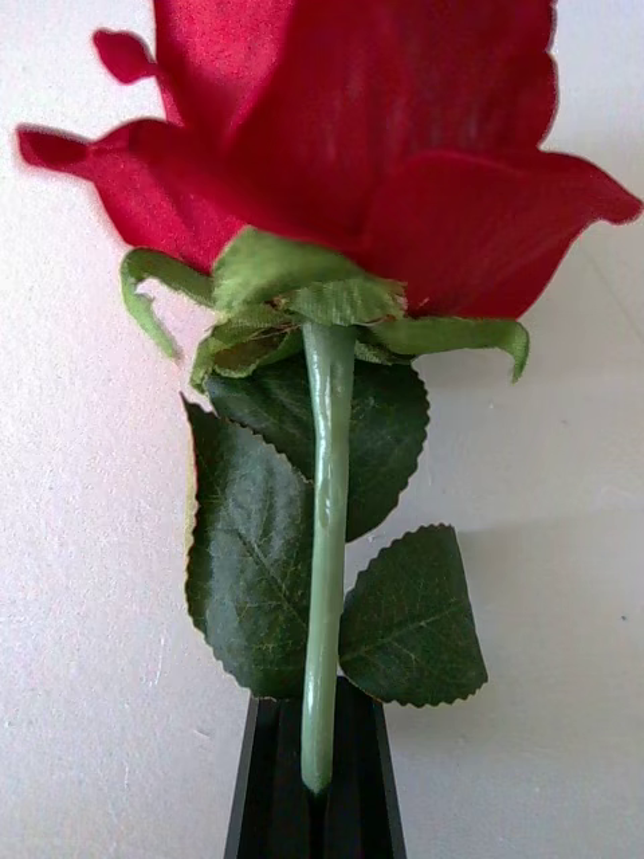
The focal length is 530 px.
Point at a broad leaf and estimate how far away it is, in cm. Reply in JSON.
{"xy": [412, 622], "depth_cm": 9.6}
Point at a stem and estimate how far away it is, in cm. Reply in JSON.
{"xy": [329, 356], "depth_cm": 8.5}
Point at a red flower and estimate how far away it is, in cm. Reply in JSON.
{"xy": [425, 148], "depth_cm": 6.6}
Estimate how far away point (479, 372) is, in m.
0.129
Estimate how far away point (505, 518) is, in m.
0.122
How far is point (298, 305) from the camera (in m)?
0.075
